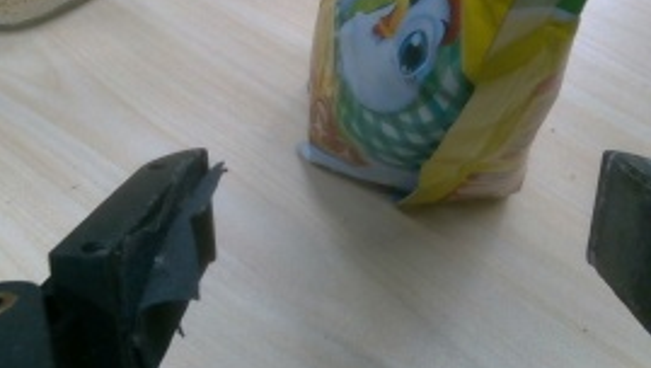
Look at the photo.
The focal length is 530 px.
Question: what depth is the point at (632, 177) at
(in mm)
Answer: about 86mm

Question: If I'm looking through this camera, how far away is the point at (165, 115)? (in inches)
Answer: about 7.6in

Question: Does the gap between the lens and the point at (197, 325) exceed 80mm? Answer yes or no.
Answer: yes

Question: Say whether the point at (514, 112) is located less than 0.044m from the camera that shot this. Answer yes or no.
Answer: no

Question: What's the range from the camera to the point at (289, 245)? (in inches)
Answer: about 6.6in

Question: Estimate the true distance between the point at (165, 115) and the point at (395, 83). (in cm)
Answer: about 10.7cm

